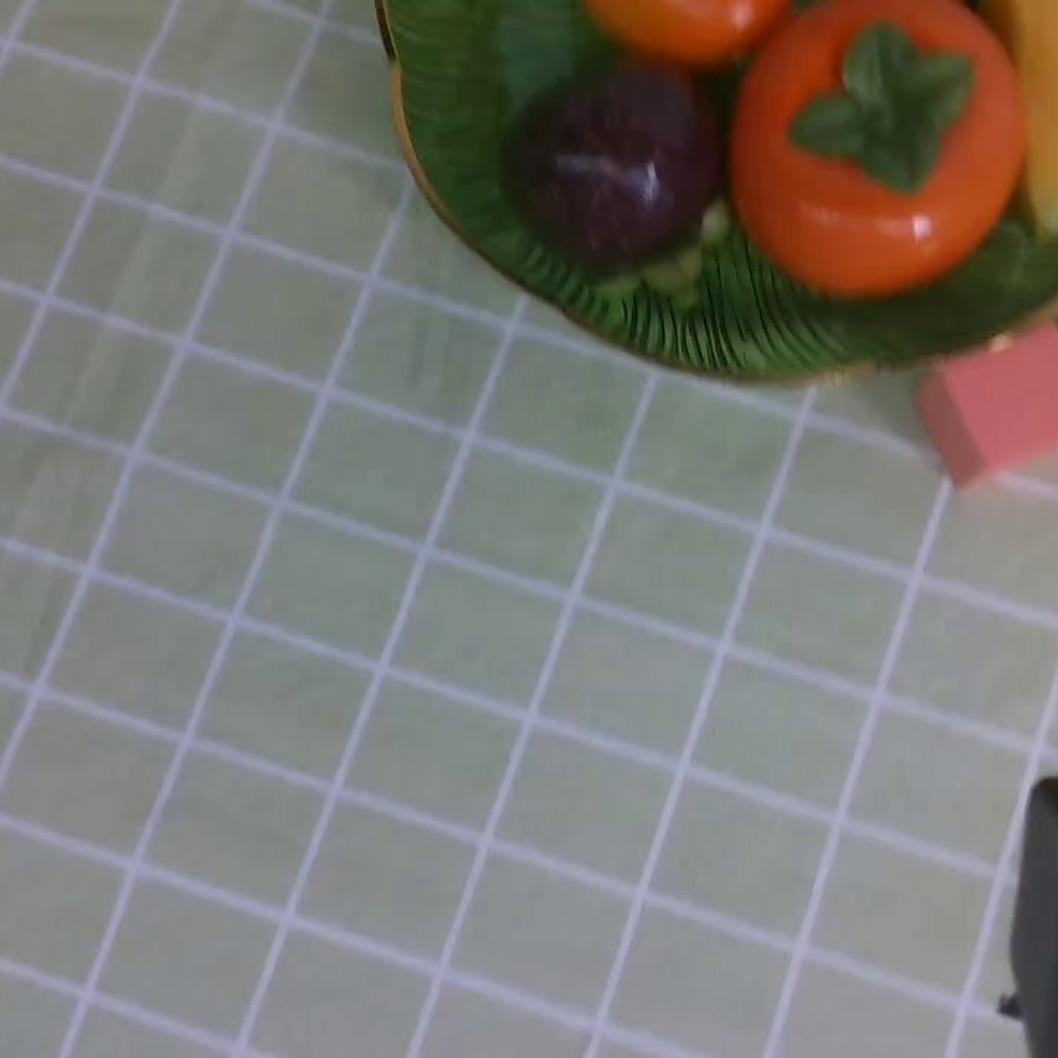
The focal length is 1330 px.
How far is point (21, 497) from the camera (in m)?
0.419
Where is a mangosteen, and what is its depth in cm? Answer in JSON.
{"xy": [612, 156], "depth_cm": 36.5}
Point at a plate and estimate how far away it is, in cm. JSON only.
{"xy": [481, 53], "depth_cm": 42.1}
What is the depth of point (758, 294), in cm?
40.4
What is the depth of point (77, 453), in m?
0.420
